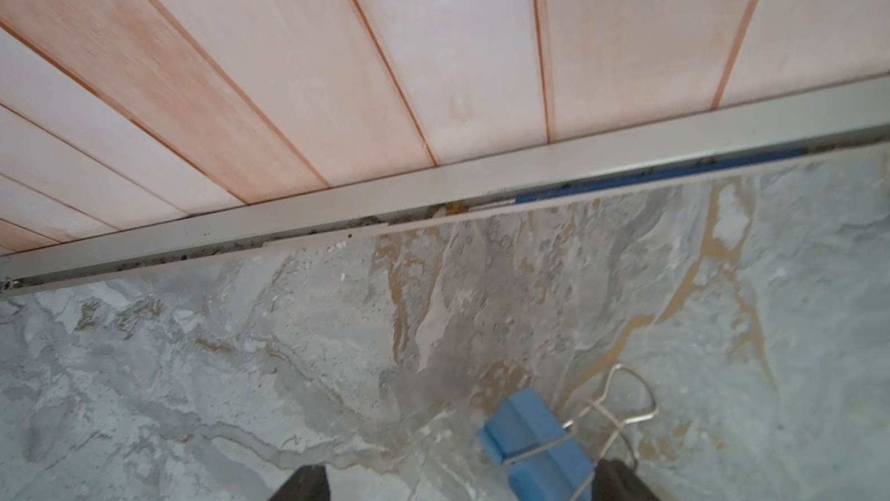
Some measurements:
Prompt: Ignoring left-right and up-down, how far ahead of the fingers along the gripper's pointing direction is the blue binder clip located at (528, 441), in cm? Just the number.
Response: 3

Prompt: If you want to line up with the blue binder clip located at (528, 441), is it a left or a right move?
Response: right

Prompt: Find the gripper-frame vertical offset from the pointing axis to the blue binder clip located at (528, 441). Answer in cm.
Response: down: 2

